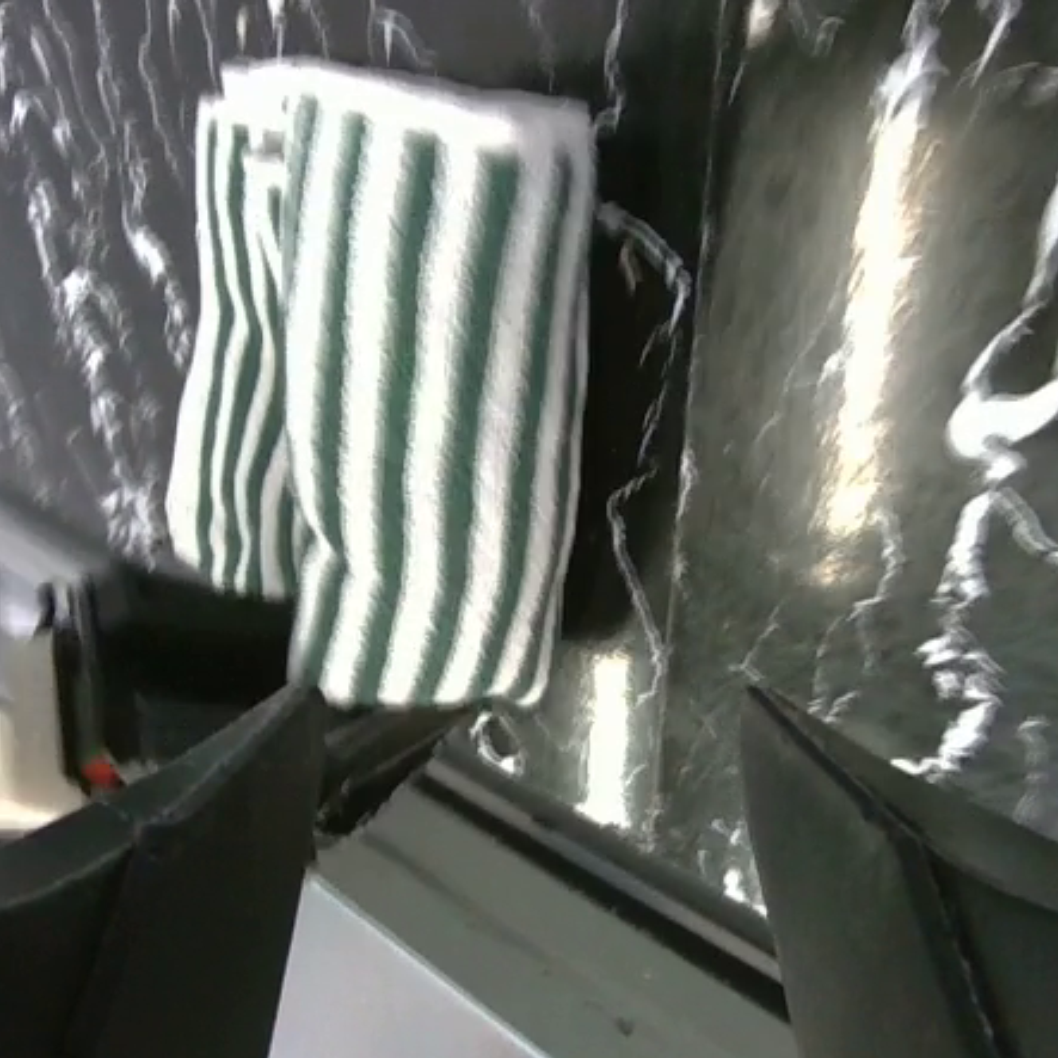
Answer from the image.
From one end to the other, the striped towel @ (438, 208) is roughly sixteen centimetres.
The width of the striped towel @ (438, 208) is seven centimetres.
